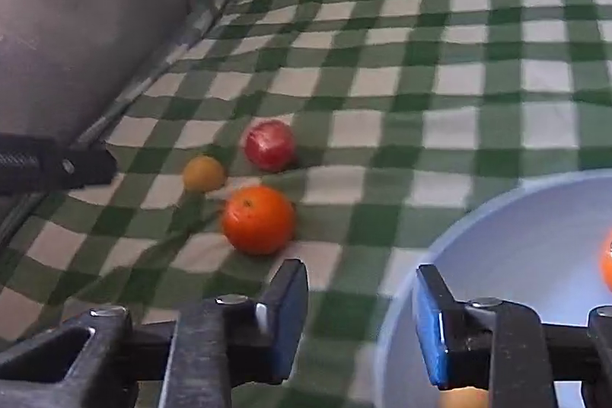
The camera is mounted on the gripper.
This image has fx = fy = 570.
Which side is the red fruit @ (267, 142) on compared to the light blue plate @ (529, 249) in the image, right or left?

left

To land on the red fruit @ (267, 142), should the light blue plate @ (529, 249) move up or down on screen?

up

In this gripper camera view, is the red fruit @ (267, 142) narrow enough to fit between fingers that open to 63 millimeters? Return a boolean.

true

